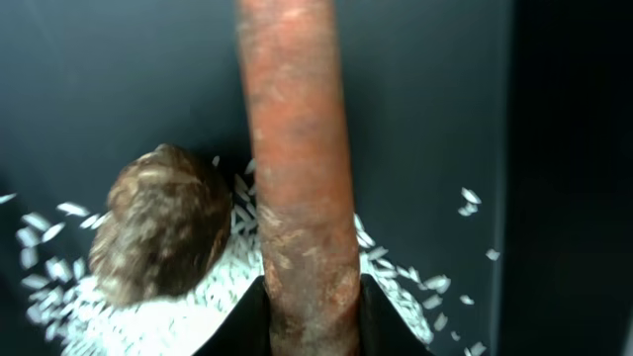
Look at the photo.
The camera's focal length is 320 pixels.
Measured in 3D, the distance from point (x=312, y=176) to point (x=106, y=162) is 2.4 inches.
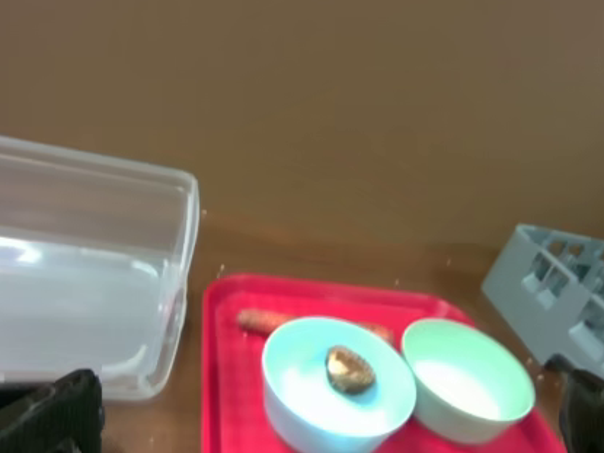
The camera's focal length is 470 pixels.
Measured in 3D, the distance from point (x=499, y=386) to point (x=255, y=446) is 9.1 inches.
